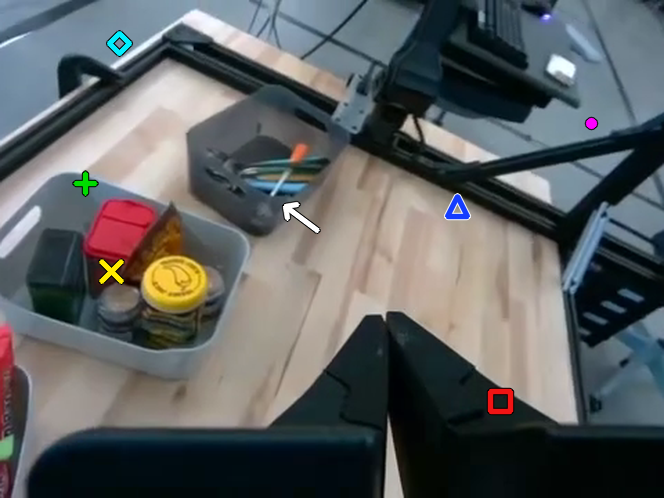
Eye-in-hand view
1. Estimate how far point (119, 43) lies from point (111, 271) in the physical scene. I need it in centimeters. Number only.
218.5
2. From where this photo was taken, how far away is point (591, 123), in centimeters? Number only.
324.2
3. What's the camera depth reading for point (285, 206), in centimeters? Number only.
54.7
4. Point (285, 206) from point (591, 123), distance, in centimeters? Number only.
344.8
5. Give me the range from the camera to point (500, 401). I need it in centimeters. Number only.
6.4
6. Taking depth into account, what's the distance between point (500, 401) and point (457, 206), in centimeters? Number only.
70.2
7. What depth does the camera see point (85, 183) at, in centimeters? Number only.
43.1
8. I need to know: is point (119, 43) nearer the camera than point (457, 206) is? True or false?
false
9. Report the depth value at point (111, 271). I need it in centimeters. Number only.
39.1
